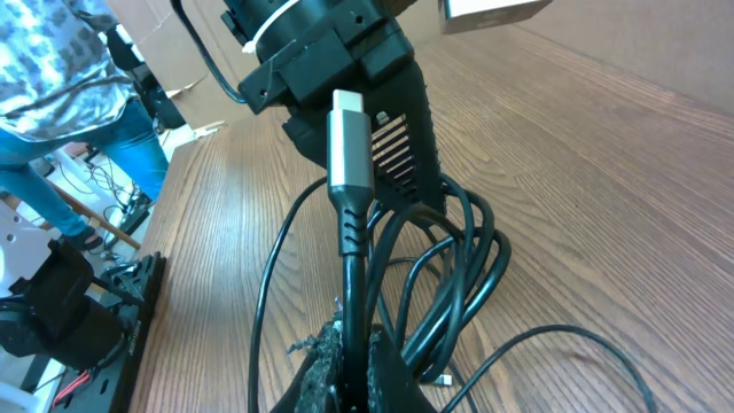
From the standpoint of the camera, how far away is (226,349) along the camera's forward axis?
403mm

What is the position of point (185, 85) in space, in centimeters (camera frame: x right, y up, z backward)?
(-38.5, 25.7, -79.6)

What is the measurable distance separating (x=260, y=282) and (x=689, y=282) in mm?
430

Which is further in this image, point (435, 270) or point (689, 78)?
point (689, 78)

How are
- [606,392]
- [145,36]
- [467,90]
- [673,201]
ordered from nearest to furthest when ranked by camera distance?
1. [606,392]
2. [673,201]
3. [467,90]
4. [145,36]

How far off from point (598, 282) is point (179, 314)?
0.466 metres

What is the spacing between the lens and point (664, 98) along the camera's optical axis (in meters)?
0.482

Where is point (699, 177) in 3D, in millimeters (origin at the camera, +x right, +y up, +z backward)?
(345, 28, -379)

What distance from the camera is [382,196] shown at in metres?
0.187

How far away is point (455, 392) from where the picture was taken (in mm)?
301

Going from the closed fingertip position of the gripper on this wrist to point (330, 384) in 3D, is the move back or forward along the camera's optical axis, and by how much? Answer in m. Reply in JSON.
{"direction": "back", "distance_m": 0.032}

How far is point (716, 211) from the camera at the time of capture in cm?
34.7

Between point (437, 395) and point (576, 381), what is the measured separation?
0.106 metres

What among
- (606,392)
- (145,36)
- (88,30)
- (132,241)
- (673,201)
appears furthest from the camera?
(132,241)

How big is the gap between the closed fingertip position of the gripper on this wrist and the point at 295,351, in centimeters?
31.0

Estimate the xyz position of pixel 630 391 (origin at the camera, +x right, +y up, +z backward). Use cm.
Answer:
(19.2, -13.5, -26.6)

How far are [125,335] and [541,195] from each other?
50.0cm

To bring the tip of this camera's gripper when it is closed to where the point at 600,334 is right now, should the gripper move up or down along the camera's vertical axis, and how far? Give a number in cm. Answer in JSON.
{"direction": "down", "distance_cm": 7.1}

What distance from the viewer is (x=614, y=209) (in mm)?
383

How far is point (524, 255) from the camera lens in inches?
14.75

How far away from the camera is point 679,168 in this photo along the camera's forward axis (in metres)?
0.395

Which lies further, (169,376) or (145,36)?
(145,36)

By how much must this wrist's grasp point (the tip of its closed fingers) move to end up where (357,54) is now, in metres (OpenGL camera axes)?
(-0.002, 0.091, -0.045)

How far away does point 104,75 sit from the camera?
45.48 inches

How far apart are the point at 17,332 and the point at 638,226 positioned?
1.925ft

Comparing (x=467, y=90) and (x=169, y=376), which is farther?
(x=467, y=90)

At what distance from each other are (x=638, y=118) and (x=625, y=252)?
225mm
